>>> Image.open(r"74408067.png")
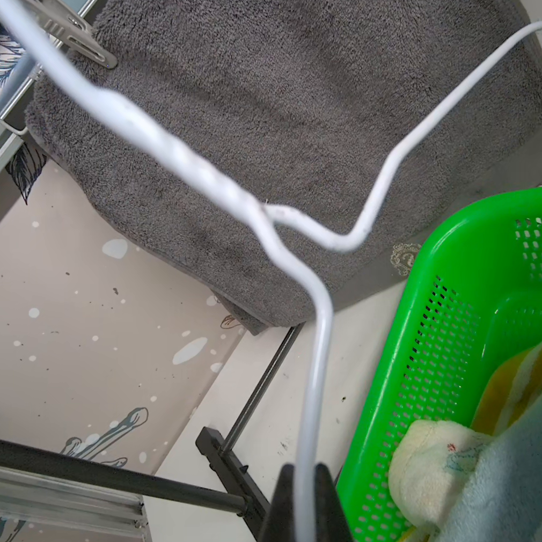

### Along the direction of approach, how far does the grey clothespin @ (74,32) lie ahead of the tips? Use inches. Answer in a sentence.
The remaining forward travel before the fingers are even with the grey clothespin @ (74,32) is 9.9 inches.

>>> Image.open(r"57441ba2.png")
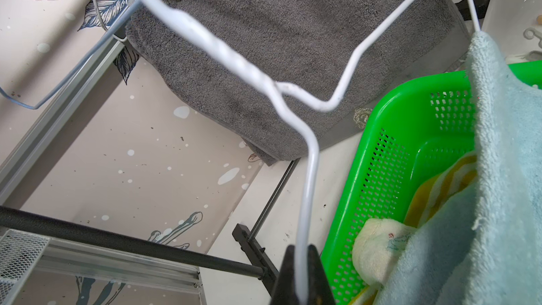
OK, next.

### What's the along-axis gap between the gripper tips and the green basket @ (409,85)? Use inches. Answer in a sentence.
Ignoring sideways offset, the green basket @ (409,85) is ahead of the fingertips along the gripper's pointing direction by 9.3 inches.

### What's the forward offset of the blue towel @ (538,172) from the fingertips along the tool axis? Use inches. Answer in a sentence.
The remaining forward travel before the fingers are even with the blue towel @ (538,172) is 3.6 inches.

